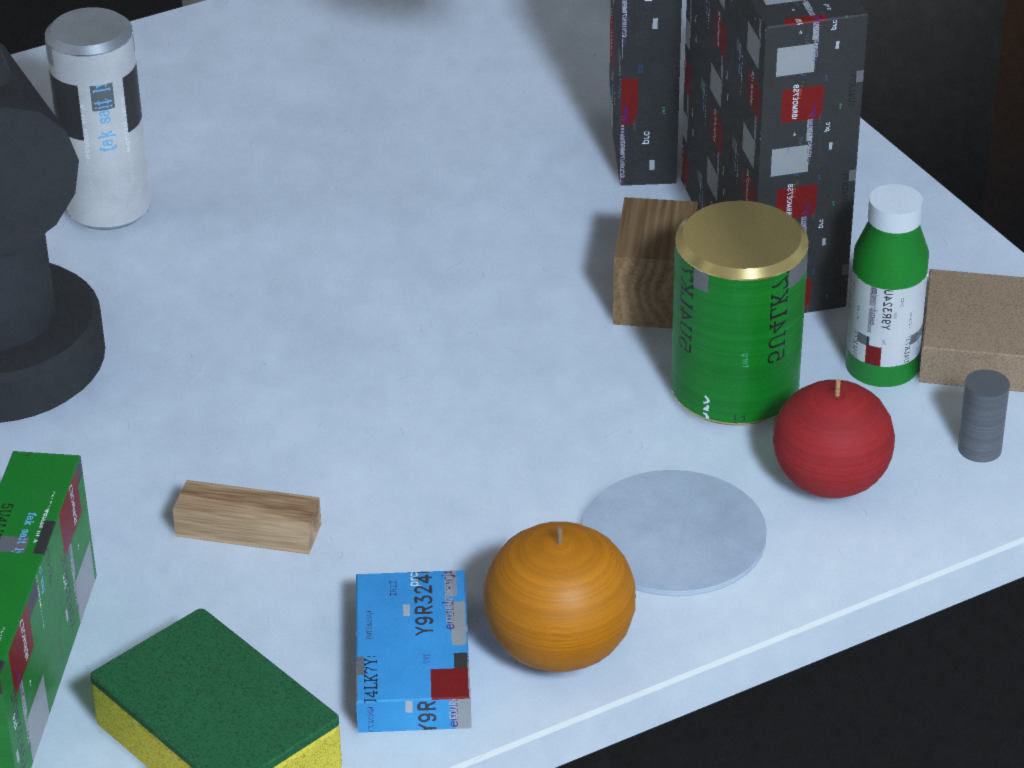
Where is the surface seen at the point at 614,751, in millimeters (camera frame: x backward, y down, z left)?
(-2754, 353, -99)

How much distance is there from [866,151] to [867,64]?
1.141m

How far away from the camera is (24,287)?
162.4 cm

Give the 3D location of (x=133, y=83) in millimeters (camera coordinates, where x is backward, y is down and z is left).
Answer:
(-1744, -183, 230)

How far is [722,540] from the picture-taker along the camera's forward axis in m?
1.549

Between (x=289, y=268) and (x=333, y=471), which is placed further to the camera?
(x=289, y=268)

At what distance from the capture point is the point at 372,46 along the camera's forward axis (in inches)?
77.32

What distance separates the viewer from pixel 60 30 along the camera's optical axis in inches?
67.95

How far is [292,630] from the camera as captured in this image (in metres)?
1.503

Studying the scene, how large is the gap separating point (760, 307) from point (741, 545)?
134mm

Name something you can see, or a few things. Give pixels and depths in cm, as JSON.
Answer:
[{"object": "cylinder", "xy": [983, 415], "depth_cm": 158.5}, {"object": "sponge", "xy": [211, 703], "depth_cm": 141.0}]

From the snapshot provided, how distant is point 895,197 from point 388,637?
39.0cm

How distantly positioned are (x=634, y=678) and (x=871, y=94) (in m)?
1.609

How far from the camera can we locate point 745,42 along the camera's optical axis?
163.2cm

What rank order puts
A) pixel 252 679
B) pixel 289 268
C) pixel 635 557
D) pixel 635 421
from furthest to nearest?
1. pixel 289 268
2. pixel 635 421
3. pixel 635 557
4. pixel 252 679

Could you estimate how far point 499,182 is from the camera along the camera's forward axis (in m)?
1.831

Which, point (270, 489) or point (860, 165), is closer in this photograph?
point (270, 489)

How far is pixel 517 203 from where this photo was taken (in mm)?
1812
